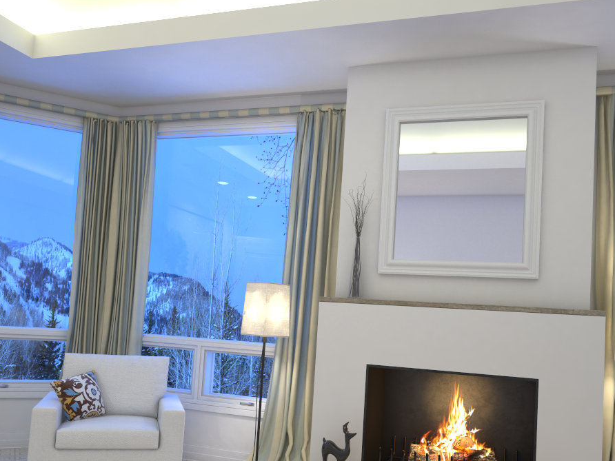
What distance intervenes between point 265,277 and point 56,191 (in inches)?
66.4

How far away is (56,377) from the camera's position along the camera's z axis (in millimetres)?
4278

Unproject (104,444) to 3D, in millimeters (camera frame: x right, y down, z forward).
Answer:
(-1092, 1148, 3212)

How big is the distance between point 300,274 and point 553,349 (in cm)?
161

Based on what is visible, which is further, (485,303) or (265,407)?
(265,407)

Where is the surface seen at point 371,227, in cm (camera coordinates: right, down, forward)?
(37, -1, 348)

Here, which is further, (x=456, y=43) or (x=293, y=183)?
(x=293, y=183)

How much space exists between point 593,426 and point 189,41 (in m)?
2.90

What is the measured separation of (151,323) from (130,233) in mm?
671

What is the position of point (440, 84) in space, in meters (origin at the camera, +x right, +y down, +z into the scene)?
(0.74, -0.81, 3.48)

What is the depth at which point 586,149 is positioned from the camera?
3.16m

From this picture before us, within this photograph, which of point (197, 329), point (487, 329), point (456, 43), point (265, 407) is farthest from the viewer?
point (197, 329)

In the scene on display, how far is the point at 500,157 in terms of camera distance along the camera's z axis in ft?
10.8

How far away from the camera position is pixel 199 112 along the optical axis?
434cm

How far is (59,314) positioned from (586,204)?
3.53m

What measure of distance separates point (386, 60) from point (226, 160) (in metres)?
1.41

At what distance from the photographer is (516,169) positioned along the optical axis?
325cm

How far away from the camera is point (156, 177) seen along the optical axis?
4.57 metres

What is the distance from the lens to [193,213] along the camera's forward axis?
442 cm

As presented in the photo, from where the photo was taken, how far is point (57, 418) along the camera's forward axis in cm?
320

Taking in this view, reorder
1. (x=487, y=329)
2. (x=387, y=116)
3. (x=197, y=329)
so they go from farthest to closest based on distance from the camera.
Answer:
(x=197, y=329) > (x=387, y=116) > (x=487, y=329)

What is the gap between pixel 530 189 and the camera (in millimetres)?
3190

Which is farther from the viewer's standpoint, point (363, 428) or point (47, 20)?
point (47, 20)
